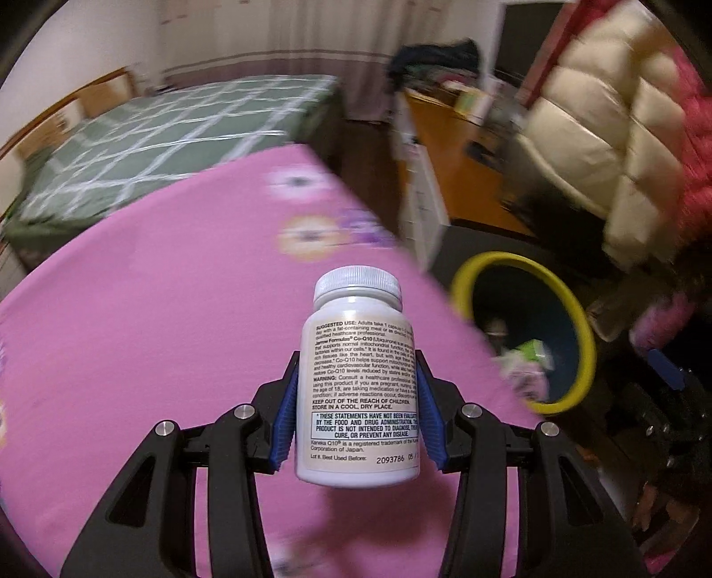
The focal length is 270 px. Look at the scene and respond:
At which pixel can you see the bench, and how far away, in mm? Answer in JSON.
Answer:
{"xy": [155, 334], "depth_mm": 180}

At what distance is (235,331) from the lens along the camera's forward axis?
194 mm

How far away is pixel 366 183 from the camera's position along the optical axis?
5.726 feet

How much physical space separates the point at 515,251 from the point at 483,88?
1.69m

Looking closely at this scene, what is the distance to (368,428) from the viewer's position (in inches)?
3.04

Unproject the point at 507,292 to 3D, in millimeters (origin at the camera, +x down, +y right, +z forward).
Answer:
(-2, 240, 383)

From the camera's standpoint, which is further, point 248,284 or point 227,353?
point 248,284

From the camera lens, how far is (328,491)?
5.39 inches

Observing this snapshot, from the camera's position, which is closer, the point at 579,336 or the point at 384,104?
the point at 579,336

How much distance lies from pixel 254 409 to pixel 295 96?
1.50 meters

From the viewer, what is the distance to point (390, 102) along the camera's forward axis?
2198 mm

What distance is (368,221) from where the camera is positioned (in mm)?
277

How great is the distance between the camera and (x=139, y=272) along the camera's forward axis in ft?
0.68

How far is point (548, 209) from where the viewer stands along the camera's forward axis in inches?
21.49

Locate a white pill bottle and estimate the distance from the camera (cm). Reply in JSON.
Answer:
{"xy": [358, 378], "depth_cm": 8.5}

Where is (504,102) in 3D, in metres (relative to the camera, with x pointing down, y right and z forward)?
(-1.116, 0.878, 1.131)

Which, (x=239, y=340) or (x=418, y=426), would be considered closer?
(x=418, y=426)

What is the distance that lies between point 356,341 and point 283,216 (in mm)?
213

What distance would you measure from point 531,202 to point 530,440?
73.6 centimetres
